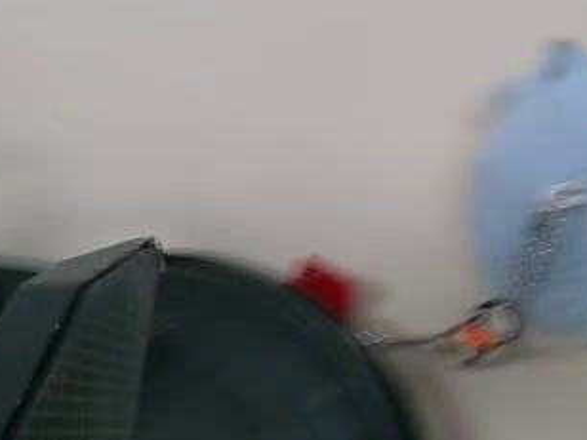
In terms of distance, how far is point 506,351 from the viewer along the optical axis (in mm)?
228

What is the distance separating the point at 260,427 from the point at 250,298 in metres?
0.041

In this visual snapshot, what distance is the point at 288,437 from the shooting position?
207 millimetres

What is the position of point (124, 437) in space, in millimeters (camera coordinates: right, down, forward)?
(-19, 25, 88)

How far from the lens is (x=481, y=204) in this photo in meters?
0.245

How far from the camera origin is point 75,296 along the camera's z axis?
7.9 centimetres

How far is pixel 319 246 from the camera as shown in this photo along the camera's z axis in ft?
0.902

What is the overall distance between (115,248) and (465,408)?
0.153 metres

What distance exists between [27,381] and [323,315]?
0.528 feet

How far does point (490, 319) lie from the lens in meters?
0.227

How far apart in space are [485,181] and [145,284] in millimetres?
167

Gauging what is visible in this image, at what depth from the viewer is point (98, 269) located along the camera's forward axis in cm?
8.7

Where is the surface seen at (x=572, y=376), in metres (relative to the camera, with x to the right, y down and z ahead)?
(0.082, 0.046, 0.217)

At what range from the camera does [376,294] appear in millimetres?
255

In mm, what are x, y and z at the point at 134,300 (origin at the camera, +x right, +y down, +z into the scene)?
(-20, 10, 95)

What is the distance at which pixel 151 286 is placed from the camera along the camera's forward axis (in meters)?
0.101
